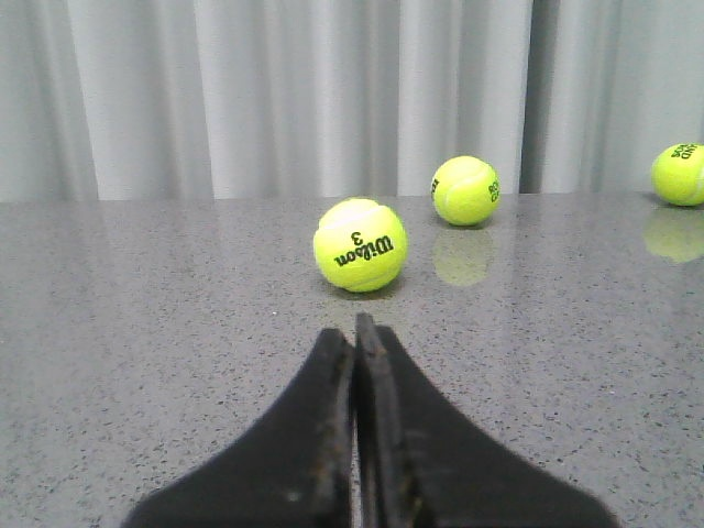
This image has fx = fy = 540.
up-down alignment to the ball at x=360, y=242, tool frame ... down by 5 cm
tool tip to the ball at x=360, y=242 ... 24 cm
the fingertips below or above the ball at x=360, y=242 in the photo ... below
